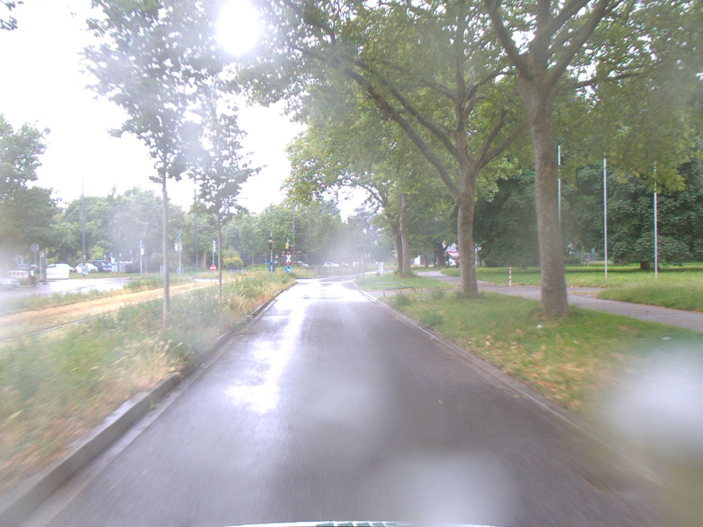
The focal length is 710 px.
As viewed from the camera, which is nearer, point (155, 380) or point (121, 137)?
point (155, 380)

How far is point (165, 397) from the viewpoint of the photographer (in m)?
7.95

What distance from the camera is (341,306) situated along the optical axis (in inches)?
987

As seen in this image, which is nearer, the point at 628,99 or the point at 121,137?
the point at 121,137

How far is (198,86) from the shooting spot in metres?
13.0

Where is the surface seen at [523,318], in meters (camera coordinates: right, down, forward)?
(3.72, 1.13, 15.43)

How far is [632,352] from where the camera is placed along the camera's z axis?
10.3 metres

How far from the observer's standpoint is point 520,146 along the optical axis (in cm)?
2712

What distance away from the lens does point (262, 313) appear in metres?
21.0

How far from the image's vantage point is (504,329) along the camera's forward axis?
14389 mm

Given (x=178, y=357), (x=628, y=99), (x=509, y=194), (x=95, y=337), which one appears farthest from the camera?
(x=509, y=194)

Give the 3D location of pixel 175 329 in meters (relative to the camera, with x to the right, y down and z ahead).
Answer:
(-2.76, 0.99, 11.08)

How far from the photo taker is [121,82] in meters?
12.1

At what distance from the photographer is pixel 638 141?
21.9 metres

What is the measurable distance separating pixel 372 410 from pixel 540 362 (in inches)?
159

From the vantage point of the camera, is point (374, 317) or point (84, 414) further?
point (374, 317)

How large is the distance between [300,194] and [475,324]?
39219mm

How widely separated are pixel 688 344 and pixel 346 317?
10.4 metres

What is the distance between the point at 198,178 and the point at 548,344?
1155cm

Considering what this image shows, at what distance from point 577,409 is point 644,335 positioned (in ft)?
19.9

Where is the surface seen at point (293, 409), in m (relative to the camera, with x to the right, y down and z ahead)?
(-0.61, 1.44, 7.37)

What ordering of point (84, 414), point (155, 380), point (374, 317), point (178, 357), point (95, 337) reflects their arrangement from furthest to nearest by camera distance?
1. point (374, 317)
2. point (95, 337)
3. point (178, 357)
4. point (155, 380)
5. point (84, 414)

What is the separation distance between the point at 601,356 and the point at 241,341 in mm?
6647
